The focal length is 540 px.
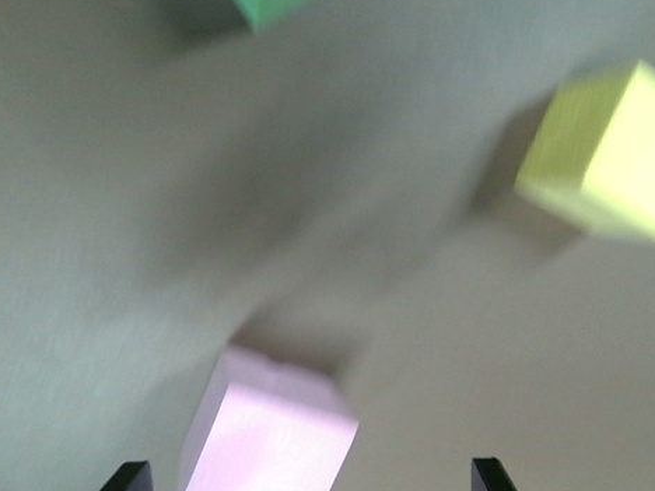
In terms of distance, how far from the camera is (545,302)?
0.313 meters

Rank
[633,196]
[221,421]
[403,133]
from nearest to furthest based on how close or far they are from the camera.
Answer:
[221,421] → [633,196] → [403,133]

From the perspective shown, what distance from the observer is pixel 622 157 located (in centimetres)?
24.8

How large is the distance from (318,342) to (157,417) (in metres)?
0.090

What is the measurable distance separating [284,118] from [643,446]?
1.014ft

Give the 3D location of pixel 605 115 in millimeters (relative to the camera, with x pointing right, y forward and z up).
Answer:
(130, 250, 61)

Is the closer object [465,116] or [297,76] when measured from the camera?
[297,76]

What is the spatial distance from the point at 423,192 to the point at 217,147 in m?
0.108

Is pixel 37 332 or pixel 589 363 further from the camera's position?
pixel 589 363

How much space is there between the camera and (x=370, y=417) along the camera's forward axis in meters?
0.298

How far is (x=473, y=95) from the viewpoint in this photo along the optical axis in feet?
0.950

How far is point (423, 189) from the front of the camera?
28.9cm

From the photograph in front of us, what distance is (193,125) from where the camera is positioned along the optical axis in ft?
0.859

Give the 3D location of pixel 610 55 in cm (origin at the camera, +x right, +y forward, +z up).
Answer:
(16.1, 30.5, 10.8)

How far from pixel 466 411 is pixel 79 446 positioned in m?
0.209

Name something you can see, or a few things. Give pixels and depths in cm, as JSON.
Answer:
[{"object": "loose pink block", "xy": [263, 449], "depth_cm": 22.4}, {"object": "loose yellow block", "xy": [623, 154], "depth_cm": 24.8}]

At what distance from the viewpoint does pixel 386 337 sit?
29.4 centimetres

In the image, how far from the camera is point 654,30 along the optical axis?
309 mm
